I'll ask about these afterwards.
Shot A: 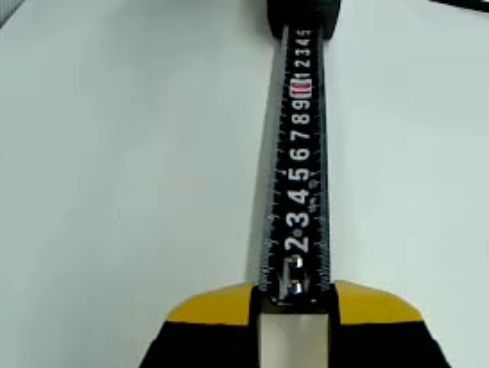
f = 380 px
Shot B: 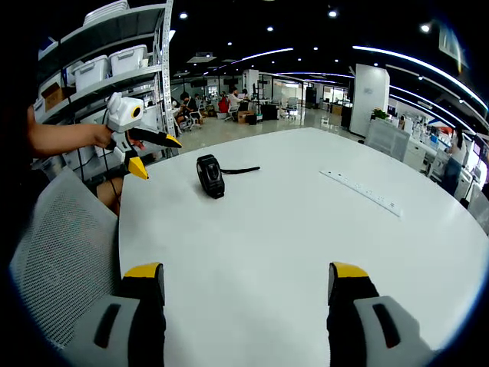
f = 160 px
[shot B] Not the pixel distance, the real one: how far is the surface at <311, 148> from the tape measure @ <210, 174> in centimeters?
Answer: 49.2
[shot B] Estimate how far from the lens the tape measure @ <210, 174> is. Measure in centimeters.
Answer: 35.9
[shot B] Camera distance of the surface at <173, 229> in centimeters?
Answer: 29.2
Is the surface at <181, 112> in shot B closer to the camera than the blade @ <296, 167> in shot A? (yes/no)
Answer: No
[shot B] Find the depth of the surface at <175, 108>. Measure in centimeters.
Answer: 378.3
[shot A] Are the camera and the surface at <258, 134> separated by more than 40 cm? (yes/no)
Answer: No
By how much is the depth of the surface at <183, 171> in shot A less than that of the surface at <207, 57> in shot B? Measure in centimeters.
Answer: 378.3
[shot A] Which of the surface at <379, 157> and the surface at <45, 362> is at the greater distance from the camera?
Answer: surface at <379, 157>
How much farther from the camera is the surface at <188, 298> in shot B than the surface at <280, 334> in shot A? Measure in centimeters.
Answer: 4.2
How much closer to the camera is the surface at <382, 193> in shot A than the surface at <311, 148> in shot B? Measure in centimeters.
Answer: 49.8
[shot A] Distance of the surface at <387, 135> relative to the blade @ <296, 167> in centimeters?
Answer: 5.7
